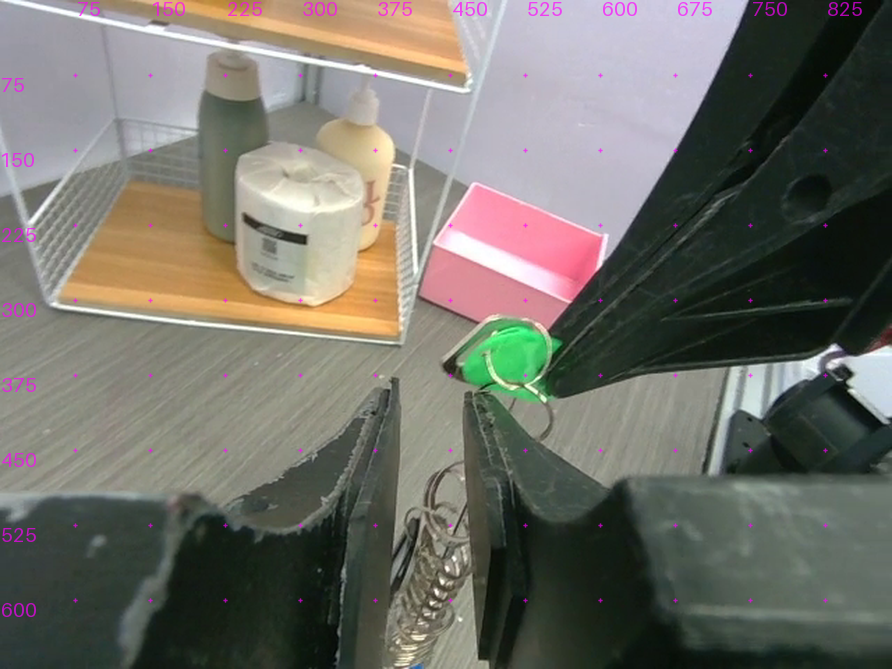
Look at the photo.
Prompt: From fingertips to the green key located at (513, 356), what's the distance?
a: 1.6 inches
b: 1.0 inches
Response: b

